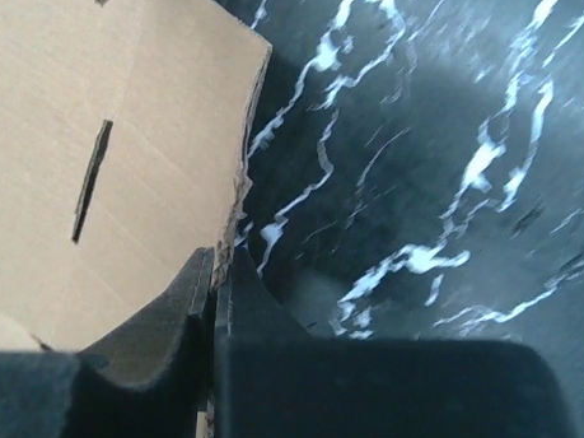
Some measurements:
**I'd like to know the distance between the spot at pixel column 285, row 273 and the spot at pixel column 227, row 3.
A: 11 centimetres B: 15 centimetres**
A: 11 centimetres

**Estimate how far from the lens the spot at pixel column 285, row 273 is.
A: 37 centimetres B: 22 centimetres**
B: 22 centimetres

**Estimate the camera's range to the spot at pixel column 462, row 261.
A: 20 centimetres B: 38 centimetres**
A: 20 centimetres

**Can you estimate how far the spot at pixel column 305, row 189 is from the spot at pixel column 573, row 391?
A: 6 centimetres B: 12 centimetres**
B: 12 centimetres

**Depth of the spot at pixel column 312, row 78 from the viewer?
A: 9 centimetres B: 20 centimetres**
B: 20 centimetres

**Camera-to-spot at pixel column 227, row 3 range?
A: 10 centimetres B: 20 centimetres**
B: 20 centimetres

**Need depth of the spot at pixel column 541, row 268 from the camera.
A: 20 centimetres B: 6 centimetres C: 11 centimetres**
A: 20 centimetres

